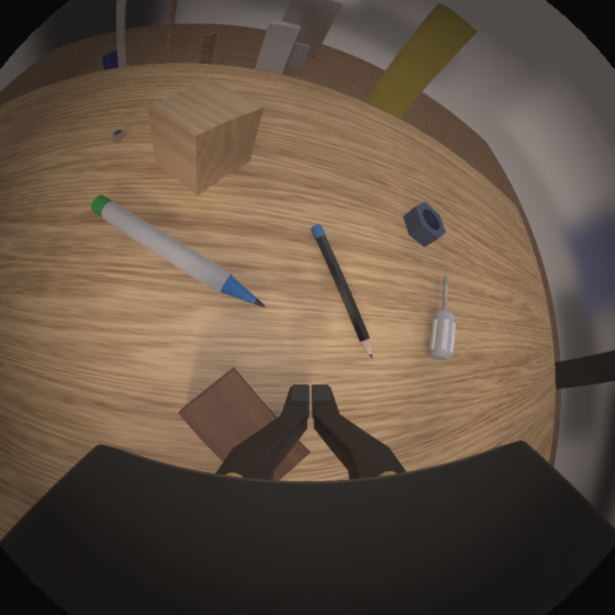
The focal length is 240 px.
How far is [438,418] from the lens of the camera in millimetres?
178

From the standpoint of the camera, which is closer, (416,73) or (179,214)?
(179,214)

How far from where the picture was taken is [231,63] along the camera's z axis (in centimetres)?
127.2

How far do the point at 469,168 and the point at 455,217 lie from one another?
0.24 metres

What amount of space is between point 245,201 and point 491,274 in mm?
326

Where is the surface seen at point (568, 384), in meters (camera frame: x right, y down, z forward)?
(2.497, 0.741, 1.245)

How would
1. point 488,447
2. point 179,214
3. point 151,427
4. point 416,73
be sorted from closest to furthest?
1. point 151,427
2. point 179,214
3. point 488,447
4. point 416,73

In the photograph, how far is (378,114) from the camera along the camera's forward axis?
0.926 ft

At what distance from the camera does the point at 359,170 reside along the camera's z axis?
219mm

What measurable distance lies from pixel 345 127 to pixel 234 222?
203mm

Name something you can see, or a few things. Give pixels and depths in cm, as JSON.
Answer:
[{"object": "screwdriver", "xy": [442, 331], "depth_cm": 17.7}, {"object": "nut", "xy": [420, 226], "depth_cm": 20.1}, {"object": "marker", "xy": [171, 250], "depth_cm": 12.4}, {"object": "pencil", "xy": [343, 288], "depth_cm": 16.5}, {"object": "block", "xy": [234, 418], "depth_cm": 10.5}]

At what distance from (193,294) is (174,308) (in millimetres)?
15

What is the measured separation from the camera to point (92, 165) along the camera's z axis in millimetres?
124

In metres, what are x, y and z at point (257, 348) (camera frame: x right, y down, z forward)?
(-0.030, 0.025, 0.143)

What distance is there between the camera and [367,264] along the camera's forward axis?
0.19 m

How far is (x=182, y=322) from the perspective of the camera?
13.1 cm

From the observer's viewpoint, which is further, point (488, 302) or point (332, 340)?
point (488, 302)

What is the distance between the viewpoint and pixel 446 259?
23.2 cm
